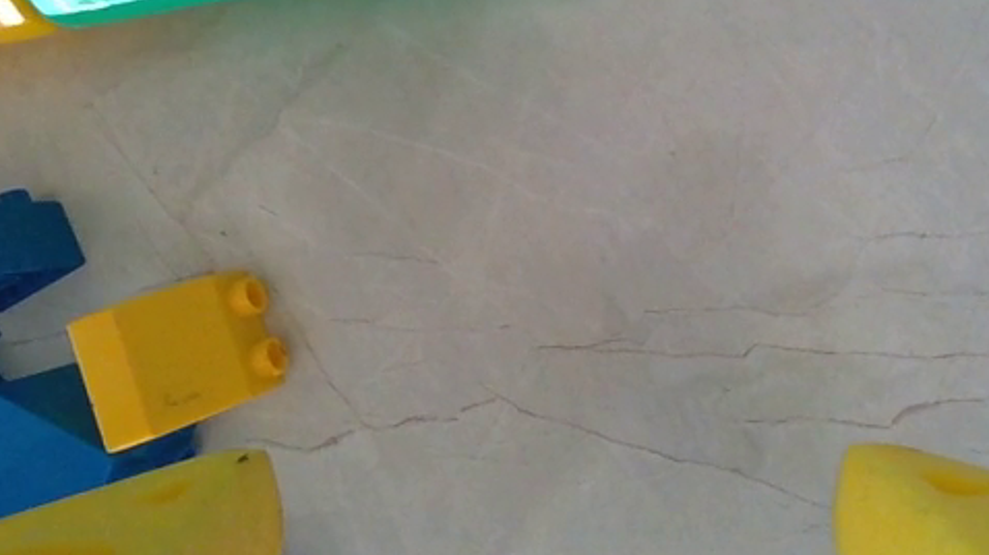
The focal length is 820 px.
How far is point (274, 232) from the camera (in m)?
0.209
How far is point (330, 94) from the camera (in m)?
0.206
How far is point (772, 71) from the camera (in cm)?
18.5
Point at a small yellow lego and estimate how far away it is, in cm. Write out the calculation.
Position in the image: (181, 355)
Endpoints: (160, 291), (202, 417)
Size in pixels = sqrt((202 - 160)**2 + (417 - 291)**2) = 133 px
Physical size ~ 3.1 cm
Depth = focal length * physical size / size in pixels = 820 * 3.1 / 133 = 19.1 cm
